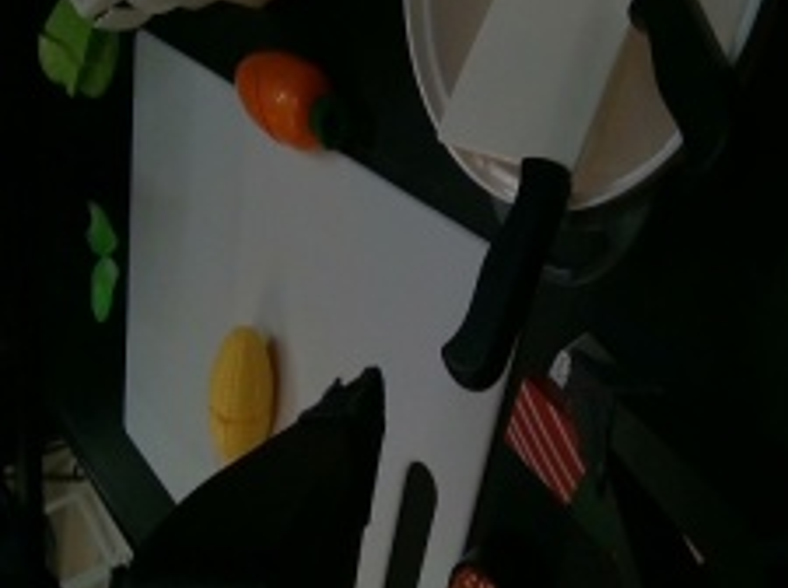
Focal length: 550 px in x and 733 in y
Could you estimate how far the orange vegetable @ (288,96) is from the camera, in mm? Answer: approximately 284 mm
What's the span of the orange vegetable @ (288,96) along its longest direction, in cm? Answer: approximately 6.8 cm
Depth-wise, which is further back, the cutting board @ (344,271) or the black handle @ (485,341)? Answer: the cutting board
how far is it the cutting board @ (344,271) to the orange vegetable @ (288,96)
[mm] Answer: approximately 75 mm
